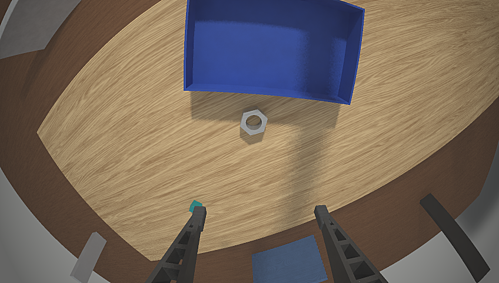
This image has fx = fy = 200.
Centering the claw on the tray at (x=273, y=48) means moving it 30 millimeters to the right and 102 millimeters up.
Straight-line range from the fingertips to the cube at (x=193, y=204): 298 millimeters.
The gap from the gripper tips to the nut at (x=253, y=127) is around 202 millimeters.
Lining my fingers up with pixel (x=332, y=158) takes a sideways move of 159 millimeters to the right.
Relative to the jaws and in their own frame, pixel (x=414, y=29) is 321 millimeters to the right, 187 millimeters up and 222 millimeters forward.
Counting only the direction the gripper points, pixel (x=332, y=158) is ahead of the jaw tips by 217 millimeters.
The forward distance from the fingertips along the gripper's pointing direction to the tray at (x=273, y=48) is 209 millimeters.
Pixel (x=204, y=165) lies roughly 248 millimeters from the fingertips.
